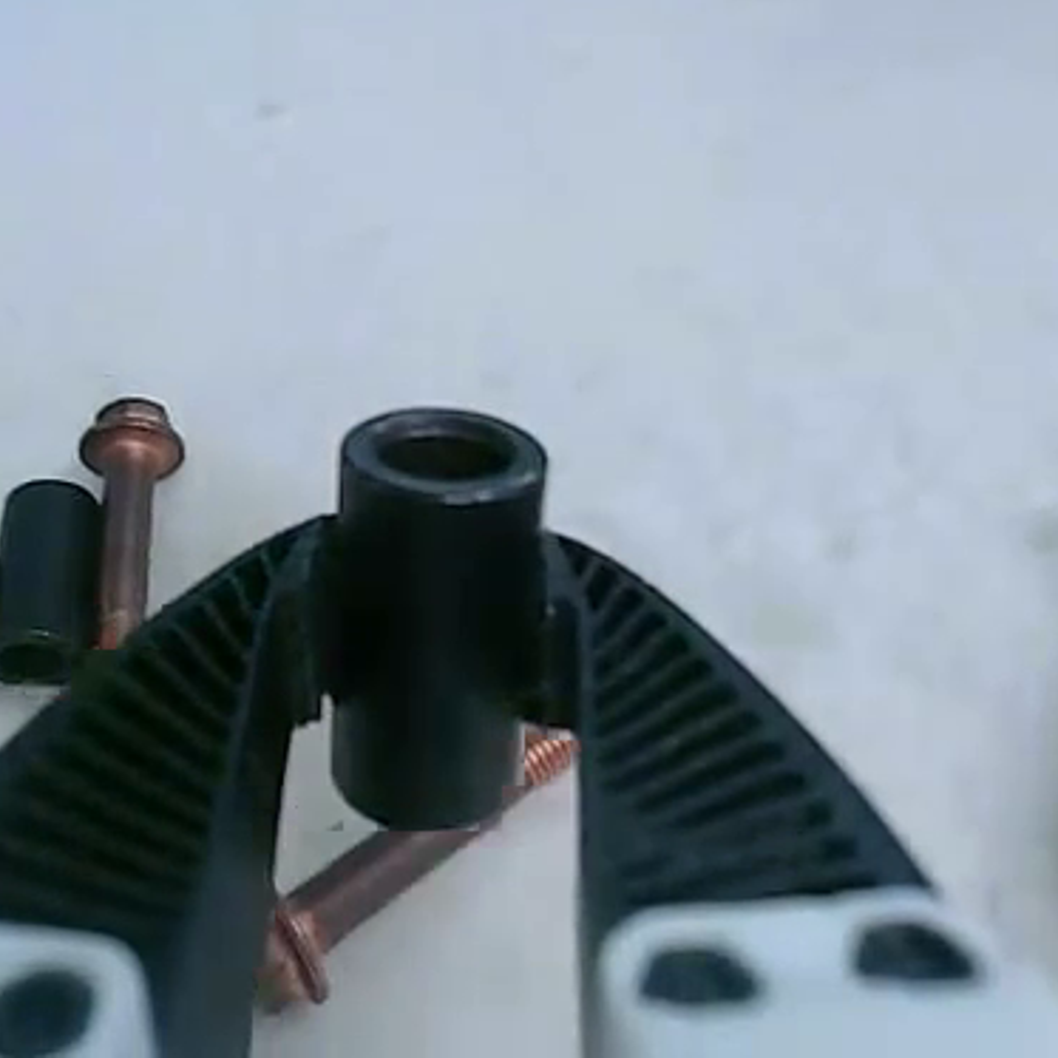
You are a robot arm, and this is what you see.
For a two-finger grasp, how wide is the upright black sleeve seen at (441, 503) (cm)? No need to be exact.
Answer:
It measures about 2 cm.
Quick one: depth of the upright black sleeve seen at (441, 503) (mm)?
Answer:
Its depth is about 115 mm.
